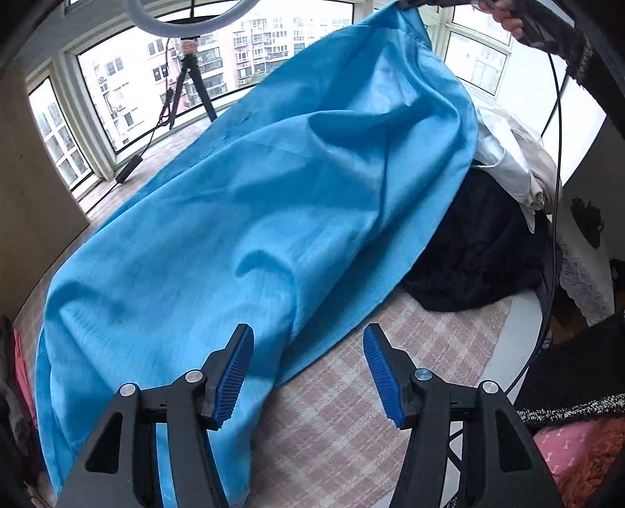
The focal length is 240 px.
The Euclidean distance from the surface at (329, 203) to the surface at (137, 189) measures 0.351 metres.
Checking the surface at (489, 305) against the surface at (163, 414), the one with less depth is the surface at (163, 414).
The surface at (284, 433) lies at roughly 0.154 metres from the camera.
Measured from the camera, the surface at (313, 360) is 0.189 metres away.
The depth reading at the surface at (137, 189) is 0.333 metres.
